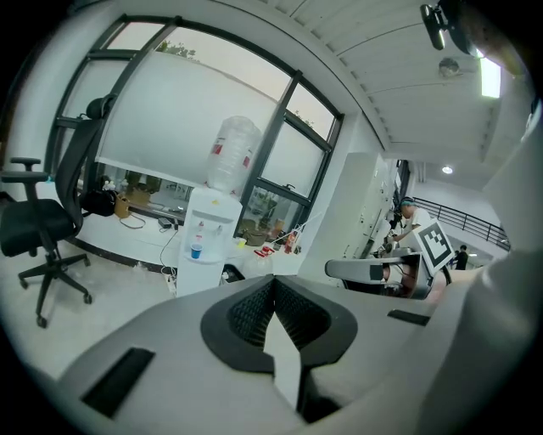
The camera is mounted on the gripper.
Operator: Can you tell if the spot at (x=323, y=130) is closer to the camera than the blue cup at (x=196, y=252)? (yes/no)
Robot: No
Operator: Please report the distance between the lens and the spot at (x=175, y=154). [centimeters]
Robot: That's 96.5 cm.
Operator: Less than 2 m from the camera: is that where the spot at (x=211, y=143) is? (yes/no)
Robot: Yes
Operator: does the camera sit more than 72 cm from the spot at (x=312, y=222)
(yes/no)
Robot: Yes
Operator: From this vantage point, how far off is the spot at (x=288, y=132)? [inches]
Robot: Close to 54.4 in.
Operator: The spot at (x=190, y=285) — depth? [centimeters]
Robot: Estimated at 75.3 cm.
